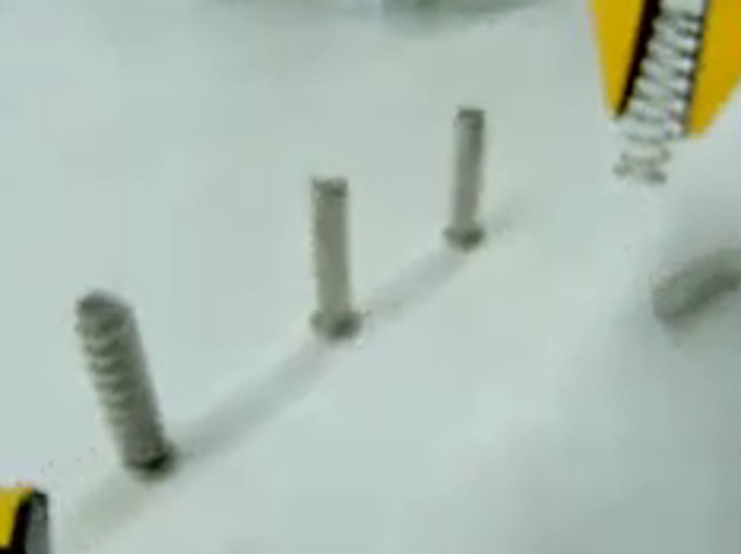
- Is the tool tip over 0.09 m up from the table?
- no
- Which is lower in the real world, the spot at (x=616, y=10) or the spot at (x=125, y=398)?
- the spot at (x=125, y=398)
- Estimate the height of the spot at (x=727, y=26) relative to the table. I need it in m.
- 0.117 m
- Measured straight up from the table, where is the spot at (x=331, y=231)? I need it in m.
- 0.042 m
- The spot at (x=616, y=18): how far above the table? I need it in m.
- 0.113 m
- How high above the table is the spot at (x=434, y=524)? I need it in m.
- 0.000 m
